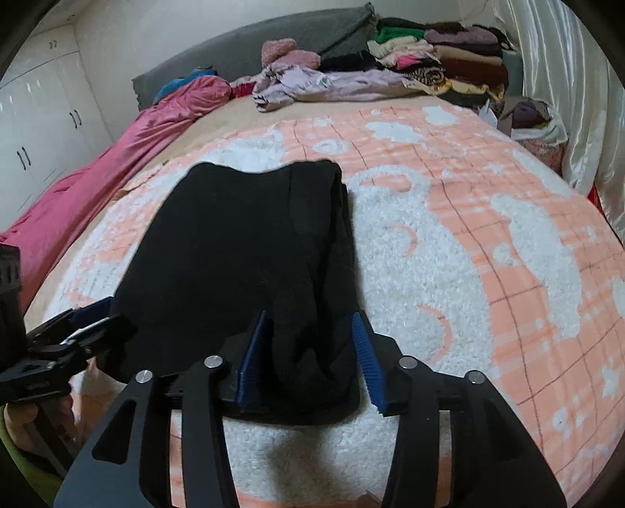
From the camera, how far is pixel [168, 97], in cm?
103.1 centimetres
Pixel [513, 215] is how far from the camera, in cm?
18.4 centimetres
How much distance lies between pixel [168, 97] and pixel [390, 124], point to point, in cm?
139.9 centimetres
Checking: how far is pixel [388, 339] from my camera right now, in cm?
8.8 centimetres
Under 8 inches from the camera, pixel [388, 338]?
yes
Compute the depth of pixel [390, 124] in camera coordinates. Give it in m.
0.405 metres
